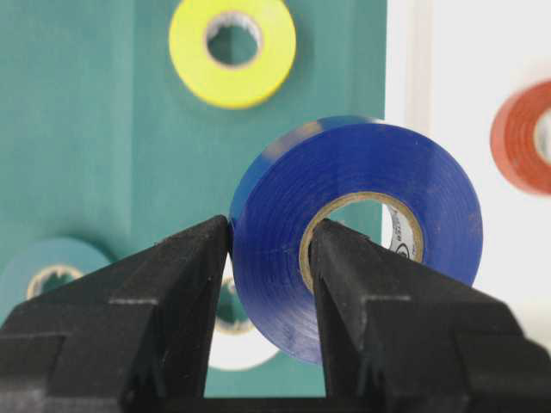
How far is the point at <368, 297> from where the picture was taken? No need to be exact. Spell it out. nine centimetres
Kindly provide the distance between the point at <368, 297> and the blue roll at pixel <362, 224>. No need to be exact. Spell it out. twenty-six centimetres
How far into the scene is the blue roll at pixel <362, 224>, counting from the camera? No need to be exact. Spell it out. thirty-five centimetres
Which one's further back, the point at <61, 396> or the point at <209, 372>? the point at <209, 372>
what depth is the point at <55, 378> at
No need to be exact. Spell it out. eight centimetres
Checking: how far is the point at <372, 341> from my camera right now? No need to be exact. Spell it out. nine centimetres
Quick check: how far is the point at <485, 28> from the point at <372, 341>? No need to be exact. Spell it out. thirty-two centimetres
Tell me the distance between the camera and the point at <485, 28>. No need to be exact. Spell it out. thirty-five centimetres
